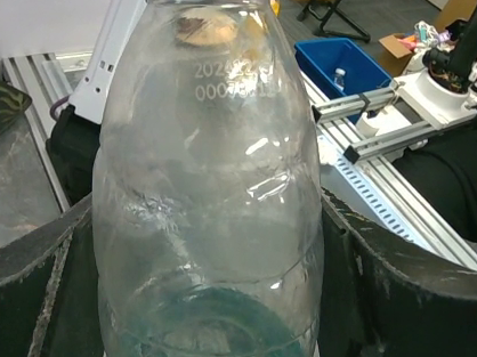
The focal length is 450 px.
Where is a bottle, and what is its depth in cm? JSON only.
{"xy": [207, 178], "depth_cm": 8.6}
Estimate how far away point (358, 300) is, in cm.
8.0
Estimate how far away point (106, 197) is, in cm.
9.4
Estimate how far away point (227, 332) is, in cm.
9.0
